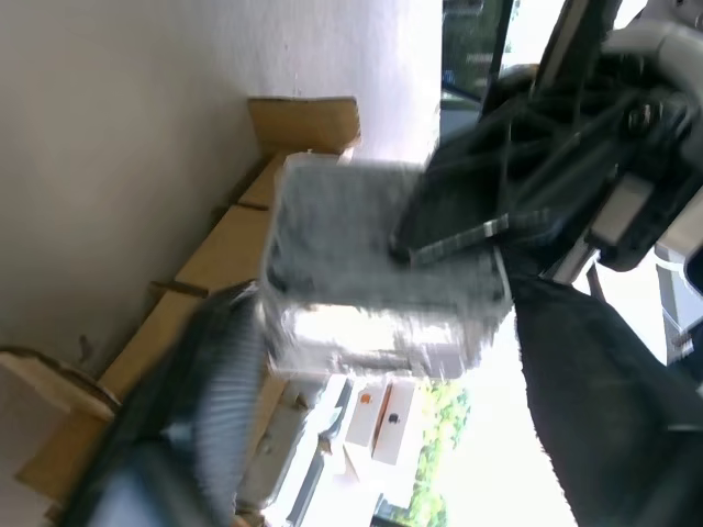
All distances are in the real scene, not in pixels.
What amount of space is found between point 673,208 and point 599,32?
4.5cm

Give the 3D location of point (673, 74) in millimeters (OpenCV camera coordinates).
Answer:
(77, -44, 101)

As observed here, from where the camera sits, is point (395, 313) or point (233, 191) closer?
point (395, 313)

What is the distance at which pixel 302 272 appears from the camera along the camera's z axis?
0.089 m

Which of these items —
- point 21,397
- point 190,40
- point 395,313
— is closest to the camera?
point 395,313

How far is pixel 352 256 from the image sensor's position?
0.091 m

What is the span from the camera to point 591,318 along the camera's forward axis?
7.3 centimetres

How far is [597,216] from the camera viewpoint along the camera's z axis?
108 millimetres

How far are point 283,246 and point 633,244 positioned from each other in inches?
3.43

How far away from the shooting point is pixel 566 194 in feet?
0.300

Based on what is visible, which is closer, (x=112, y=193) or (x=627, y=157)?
(x=627, y=157)

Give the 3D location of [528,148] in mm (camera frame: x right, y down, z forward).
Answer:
(40, -25, 94)

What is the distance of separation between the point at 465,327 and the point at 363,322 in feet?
0.067

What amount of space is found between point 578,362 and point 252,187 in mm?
157

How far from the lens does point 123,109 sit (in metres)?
0.133

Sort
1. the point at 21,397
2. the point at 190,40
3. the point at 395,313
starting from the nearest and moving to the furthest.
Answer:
1. the point at 395,313
2. the point at 21,397
3. the point at 190,40

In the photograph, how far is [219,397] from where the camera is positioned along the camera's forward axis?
2.61 inches

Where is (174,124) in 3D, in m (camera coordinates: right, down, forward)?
(-0.061, -0.049, 0.154)

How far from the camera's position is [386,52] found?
13.85 inches

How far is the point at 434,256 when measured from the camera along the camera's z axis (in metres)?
0.091

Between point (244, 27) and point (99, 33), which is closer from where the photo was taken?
point (99, 33)

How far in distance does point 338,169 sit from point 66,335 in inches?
3.62
